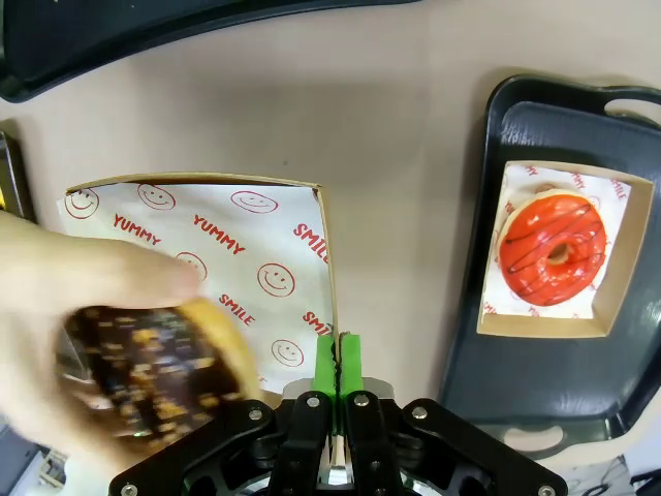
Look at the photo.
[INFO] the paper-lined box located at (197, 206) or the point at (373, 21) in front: The paper-lined box located at (197, 206).
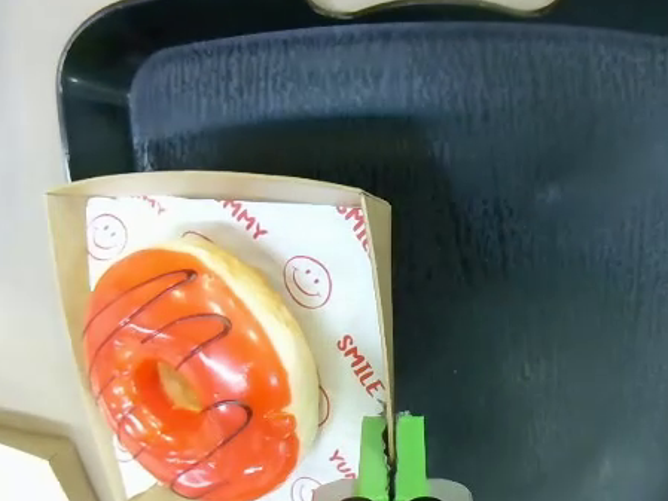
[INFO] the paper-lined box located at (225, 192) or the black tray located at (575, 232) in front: The paper-lined box.
